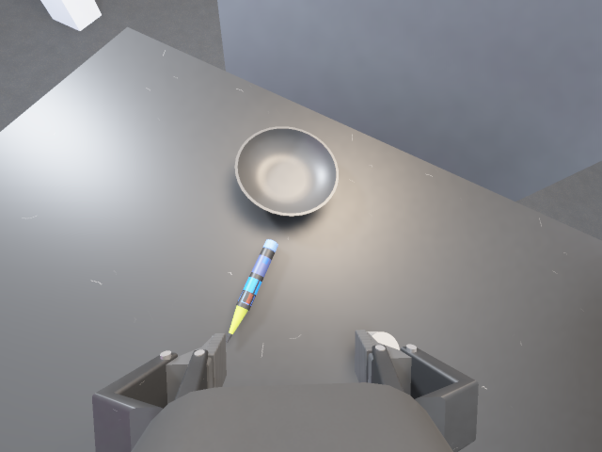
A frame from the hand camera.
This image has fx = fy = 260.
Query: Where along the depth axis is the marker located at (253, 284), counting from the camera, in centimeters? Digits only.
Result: 25.0
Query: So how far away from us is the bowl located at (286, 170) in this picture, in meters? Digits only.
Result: 0.315
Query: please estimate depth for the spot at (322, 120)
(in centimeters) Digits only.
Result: 36.0
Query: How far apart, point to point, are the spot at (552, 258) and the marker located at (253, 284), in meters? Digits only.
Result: 0.390
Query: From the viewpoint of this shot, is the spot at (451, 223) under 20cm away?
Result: Nope.
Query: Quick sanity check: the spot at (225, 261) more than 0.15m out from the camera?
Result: Yep.
